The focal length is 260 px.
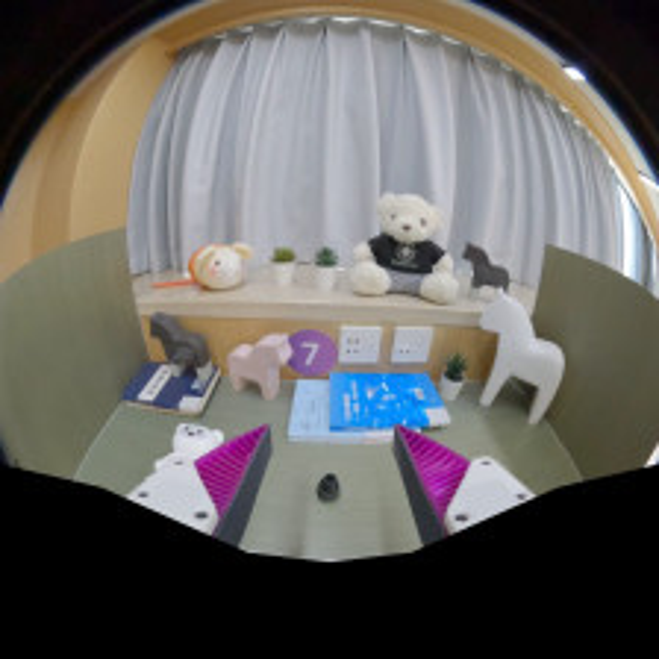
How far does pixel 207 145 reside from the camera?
2.165ft

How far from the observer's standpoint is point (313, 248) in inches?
36.85

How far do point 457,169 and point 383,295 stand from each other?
69.1cm

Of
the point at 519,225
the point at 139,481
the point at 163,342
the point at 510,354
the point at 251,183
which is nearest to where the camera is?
the point at 139,481

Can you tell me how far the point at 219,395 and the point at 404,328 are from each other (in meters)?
0.437

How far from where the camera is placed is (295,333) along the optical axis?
547 millimetres

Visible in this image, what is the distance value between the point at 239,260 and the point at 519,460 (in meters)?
0.755

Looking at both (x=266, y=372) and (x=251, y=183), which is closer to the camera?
(x=266, y=372)

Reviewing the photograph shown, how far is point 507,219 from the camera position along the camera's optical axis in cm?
82.0

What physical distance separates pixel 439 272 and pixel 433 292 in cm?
5.2

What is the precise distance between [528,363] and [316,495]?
1.553 ft

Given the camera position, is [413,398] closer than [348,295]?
Yes

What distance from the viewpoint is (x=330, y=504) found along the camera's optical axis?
0.314 m

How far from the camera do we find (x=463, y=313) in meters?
0.522

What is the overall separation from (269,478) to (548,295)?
2.330 feet

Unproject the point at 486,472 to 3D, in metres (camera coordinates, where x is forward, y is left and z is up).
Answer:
(0.082, -0.068, -0.062)

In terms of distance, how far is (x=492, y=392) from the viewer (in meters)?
0.488

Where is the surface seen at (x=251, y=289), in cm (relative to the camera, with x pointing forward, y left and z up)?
(60.1, 19.0, 9.4)

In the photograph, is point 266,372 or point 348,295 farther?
point 348,295

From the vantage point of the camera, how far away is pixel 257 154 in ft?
2.294

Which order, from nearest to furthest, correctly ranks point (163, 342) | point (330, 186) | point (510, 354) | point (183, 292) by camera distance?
point (510, 354) < point (163, 342) < point (183, 292) < point (330, 186)

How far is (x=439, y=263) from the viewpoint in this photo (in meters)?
0.543

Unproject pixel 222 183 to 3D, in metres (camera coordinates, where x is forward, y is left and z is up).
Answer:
(0.766, 0.391, 0.525)
